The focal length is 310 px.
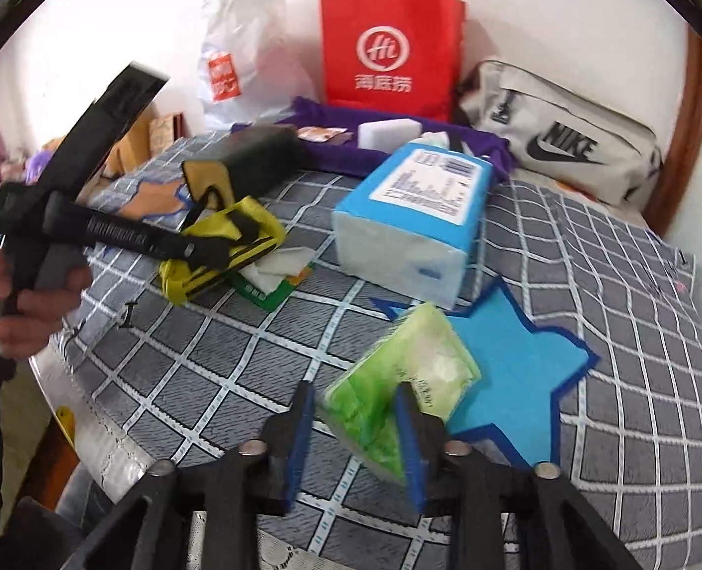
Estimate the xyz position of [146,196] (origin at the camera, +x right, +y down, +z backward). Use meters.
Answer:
(-0.291, -0.134, -0.355)

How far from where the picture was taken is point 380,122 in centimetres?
35.1

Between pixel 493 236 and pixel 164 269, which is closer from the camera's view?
pixel 164 269

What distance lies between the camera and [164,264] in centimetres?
19.9

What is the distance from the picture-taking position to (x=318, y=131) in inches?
16.85

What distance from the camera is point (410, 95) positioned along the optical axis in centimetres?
43.6

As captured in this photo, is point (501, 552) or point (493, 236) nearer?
point (501, 552)

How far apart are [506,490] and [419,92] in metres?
0.53

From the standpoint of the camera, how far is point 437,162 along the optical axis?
9.68 inches

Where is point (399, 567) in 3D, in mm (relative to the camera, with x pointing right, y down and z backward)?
(22, 126, -92)

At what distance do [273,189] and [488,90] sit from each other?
0.38 meters

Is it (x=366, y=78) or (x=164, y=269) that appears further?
(x=366, y=78)

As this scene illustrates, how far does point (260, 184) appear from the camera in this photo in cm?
31.2

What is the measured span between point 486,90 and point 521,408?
0.48 m

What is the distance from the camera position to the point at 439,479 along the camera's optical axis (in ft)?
0.20

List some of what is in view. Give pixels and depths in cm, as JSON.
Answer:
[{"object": "red paper bag", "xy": [388, 49], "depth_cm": 39.1}, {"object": "blue star", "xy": [522, 367], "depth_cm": 16.3}, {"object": "flat green-and-white packet", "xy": [273, 277], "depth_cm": 21.9}]

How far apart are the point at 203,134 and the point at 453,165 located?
0.53m

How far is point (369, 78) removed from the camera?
441 mm
